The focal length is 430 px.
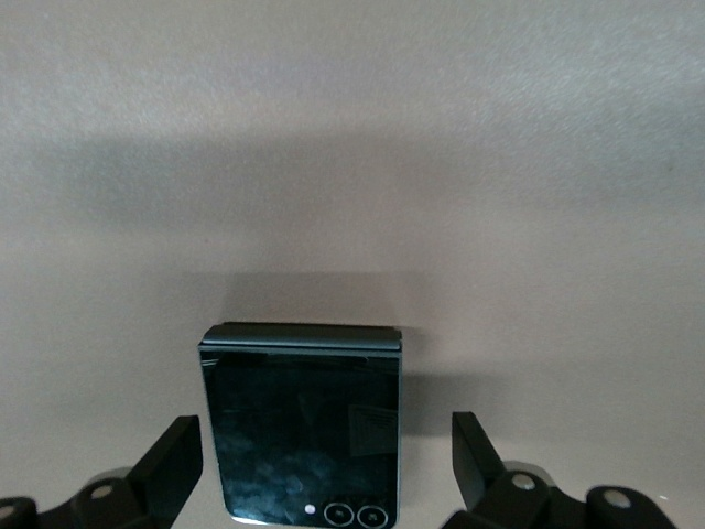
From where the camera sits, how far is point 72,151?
0.488ft

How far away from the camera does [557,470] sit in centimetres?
16.7

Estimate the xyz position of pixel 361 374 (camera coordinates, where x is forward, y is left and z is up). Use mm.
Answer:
(143, -2, -36)

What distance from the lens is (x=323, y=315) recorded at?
0.517 feet

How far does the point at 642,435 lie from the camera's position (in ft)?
0.522

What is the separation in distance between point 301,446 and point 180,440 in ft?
0.143

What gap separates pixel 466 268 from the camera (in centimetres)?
14.7

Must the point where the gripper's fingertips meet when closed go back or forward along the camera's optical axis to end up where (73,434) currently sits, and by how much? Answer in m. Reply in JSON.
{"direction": "forward", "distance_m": 0.022}

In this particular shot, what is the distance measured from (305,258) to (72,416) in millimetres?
129

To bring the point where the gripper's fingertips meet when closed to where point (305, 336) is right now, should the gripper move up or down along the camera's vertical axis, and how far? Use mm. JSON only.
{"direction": "up", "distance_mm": 35}

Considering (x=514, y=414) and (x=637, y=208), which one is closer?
(x=637, y=208)

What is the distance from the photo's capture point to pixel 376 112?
0.135 meters

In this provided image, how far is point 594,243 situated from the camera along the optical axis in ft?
0.459

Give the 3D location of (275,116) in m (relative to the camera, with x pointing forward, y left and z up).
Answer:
(0.138, 0.026, 0.049)

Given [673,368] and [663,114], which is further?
[673,368]

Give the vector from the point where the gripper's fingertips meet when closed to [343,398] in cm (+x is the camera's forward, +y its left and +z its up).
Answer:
(-1.7, -0.7, 1.4)

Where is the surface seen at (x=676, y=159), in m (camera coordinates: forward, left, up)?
(0.130, -0.099, 0.033)

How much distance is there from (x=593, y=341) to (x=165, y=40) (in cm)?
17.6

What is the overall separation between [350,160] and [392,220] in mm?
24

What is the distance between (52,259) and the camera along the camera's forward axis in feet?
0.531

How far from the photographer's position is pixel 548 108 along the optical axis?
0.130m

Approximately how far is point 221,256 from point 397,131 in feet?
0.248

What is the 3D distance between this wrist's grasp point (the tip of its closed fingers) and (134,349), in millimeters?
82

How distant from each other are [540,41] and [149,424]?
204 millimetres
